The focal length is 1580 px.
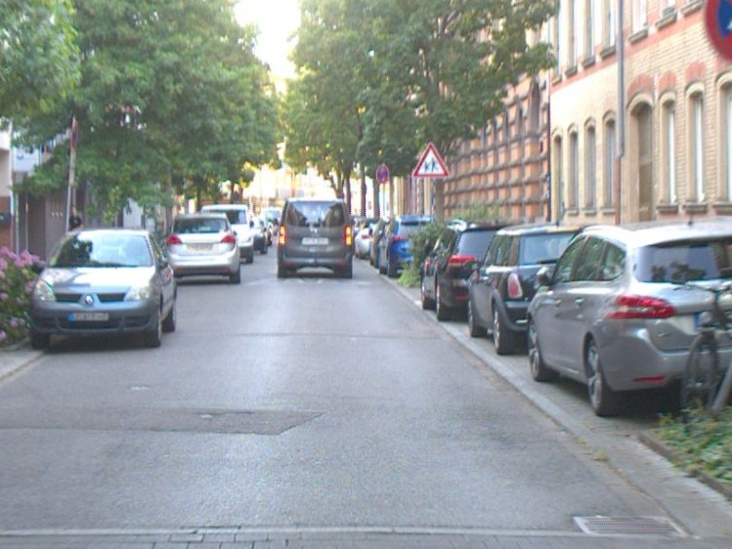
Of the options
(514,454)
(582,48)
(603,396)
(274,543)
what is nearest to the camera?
(274,543)

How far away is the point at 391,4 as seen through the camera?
3531 centimetres

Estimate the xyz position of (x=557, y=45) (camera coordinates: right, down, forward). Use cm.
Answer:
(524, -598, 4304)

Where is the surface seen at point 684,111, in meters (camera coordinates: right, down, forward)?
(5.73, -2.78, 28.32)

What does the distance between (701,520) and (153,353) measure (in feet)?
35.8

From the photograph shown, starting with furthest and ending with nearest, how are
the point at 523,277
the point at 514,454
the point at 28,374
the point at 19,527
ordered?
the point at 523,277, the point at 28,374, the point at 514,454, the point at 19,527

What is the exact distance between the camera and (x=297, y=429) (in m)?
12.1

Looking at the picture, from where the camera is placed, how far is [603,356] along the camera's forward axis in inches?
503

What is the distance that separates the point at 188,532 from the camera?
26.1 ft

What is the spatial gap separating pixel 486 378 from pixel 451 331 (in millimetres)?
5743

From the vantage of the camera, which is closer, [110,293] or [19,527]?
[19,527]

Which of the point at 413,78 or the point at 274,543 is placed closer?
the point at 274,543

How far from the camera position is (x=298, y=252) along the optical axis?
38.1 meters

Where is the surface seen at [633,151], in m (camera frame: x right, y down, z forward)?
(5.64, -2.46, 33.24)

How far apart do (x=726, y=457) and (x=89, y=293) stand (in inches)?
437

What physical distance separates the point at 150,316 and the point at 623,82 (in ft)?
55.9

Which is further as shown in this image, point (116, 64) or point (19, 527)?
point (116, 64)

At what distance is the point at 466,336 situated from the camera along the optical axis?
67.1ft

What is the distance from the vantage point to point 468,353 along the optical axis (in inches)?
733

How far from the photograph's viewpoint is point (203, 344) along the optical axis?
1965 cm

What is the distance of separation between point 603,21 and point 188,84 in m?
9.65

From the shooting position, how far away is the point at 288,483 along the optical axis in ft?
31.4

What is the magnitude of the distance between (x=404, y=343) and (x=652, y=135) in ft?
41.6
